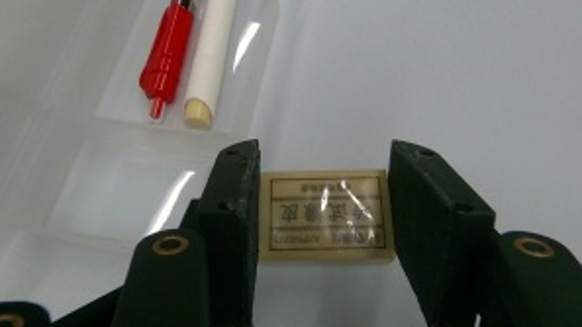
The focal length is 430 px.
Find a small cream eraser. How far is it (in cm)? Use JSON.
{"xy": [324, 214], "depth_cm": 9.9}
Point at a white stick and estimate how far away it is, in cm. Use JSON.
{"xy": [218, 20], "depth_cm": 17.8}
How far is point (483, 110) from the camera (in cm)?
15.7
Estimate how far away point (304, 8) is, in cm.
18.9
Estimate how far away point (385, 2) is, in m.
0.18
